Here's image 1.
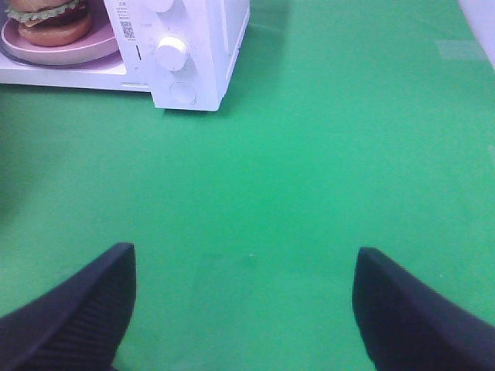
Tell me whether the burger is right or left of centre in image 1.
left
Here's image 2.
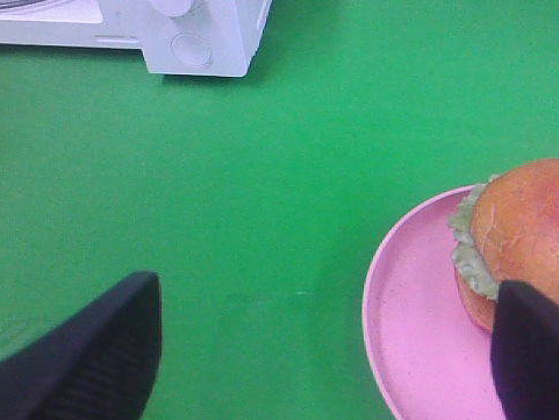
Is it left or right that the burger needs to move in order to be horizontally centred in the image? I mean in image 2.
left
